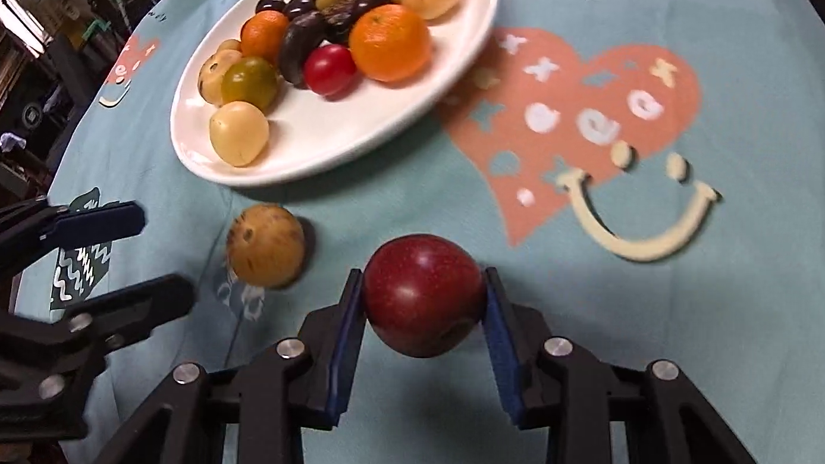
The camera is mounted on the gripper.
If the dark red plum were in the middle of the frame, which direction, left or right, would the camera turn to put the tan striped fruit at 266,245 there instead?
left
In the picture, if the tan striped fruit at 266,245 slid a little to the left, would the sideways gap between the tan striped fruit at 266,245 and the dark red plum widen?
yes
